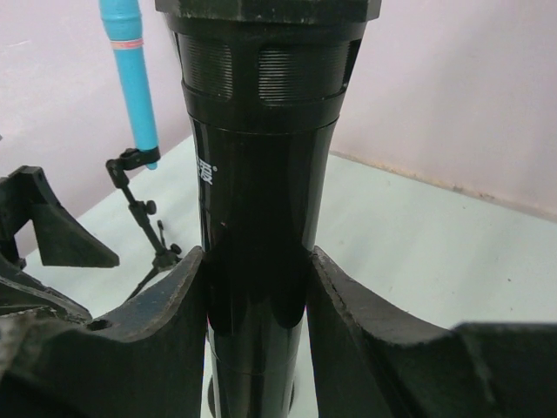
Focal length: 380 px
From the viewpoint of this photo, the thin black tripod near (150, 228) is 569 millimeters away.
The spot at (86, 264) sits 368 millimeters from the camera.
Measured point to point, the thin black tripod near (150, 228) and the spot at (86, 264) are 202 millimeters apart.
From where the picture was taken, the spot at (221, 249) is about 110 millimeters away.
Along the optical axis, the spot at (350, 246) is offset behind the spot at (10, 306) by 352 millimeters.
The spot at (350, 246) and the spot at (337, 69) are 551 millimeters apart.
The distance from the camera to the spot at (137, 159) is 501 millimeters.
